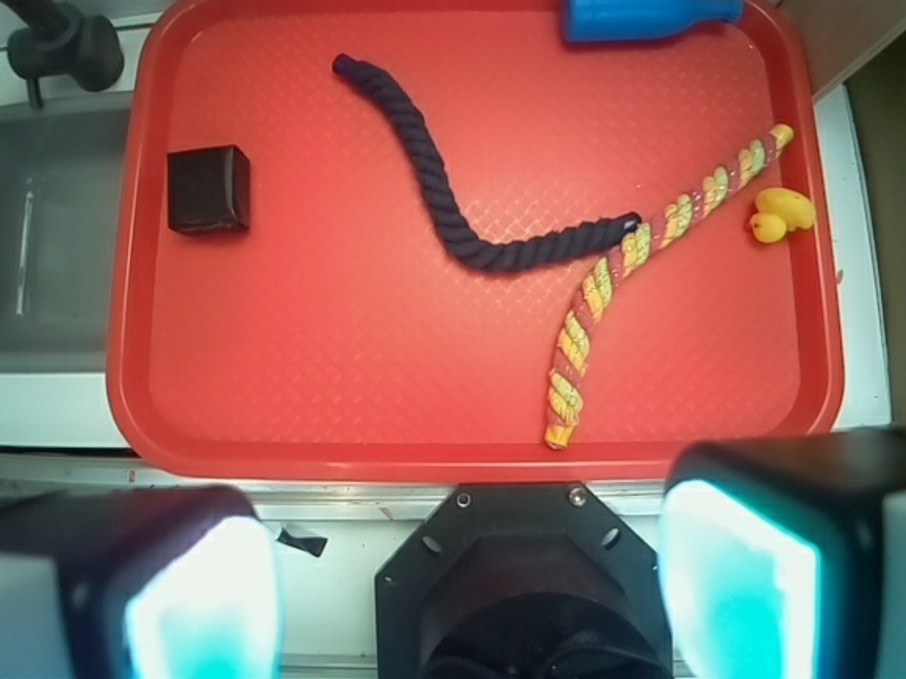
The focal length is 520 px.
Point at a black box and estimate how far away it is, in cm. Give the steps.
Location: (208, 188)
Edges: (208, 149), (208, 232)
Apparent size = 232 − 149 = 83 px
Real size ≈ 4.6 cm
Distance = focal length × real size / apparent size = 520 × 4.6 / 83 = 28.8 cm
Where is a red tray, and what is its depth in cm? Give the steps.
Location: (315, 366)
Edges: (120, 230), (828, 224)
Apparent size = √((828 − 120)² + (230 − 224)²) = 708 px
Real size ≈ 40.4 cm
Distance = focal length × real size / apparent size = 520 × 40.4 / 708 = 29.7 cm
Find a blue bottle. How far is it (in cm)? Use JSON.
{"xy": [640, 10], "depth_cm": 29.2}
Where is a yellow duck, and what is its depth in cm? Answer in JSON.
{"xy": [778, 216], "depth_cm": 28.5}
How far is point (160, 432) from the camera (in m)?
0.276
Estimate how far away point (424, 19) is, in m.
0.311
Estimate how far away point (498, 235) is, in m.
0.298
